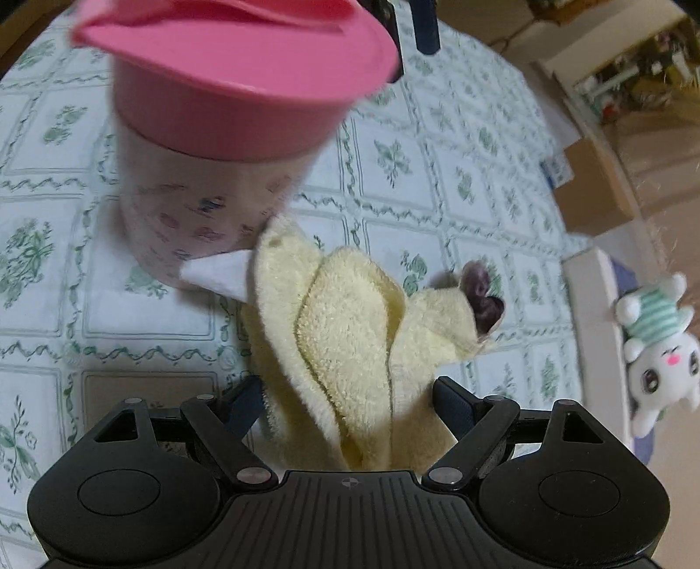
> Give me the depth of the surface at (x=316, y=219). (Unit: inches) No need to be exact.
Roughly 7 inches
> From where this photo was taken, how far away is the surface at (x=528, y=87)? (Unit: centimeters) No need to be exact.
Roughly 56 centimeters
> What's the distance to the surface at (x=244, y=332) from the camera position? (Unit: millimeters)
Roughly 152 millimeters
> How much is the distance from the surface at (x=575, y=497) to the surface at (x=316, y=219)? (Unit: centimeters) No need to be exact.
Roughly 18 centimeters
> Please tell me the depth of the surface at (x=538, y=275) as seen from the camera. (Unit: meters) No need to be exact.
Roughly 0.31 meters
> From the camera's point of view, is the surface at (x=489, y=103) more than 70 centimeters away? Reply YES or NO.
NO
